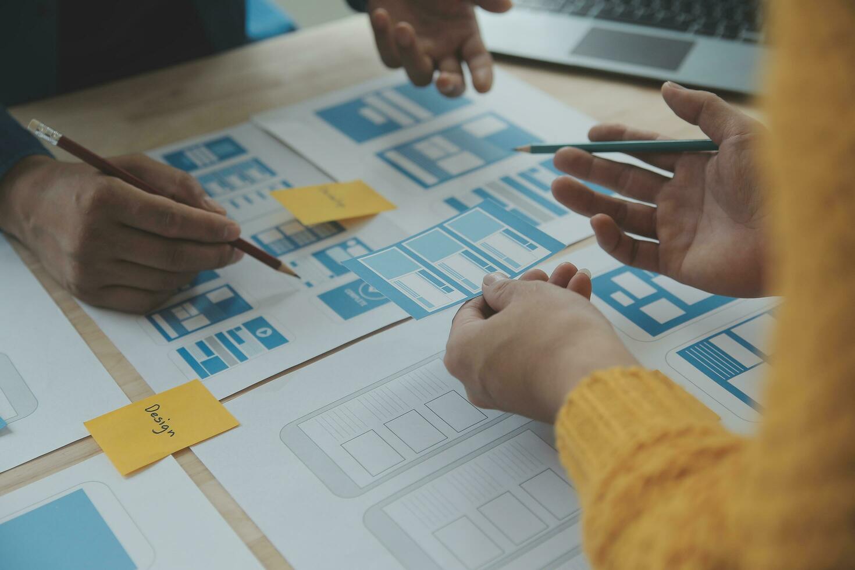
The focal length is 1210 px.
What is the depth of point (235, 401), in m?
0.696
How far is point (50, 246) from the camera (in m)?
0.776
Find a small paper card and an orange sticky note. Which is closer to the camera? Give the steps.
Small paper card: pixel (453, 259), depth ~ 76.5 cm
Orange sticky note: pixel (160, 424), depth ~ 68.0 cm
Comparison: 68.0 < 76.5
Closer to the camera: orange sticky note
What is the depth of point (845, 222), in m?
0.469
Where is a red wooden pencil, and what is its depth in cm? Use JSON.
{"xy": [138, 183], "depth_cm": 75.8}
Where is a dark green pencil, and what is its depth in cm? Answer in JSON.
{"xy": [627, 145], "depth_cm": 78.5}
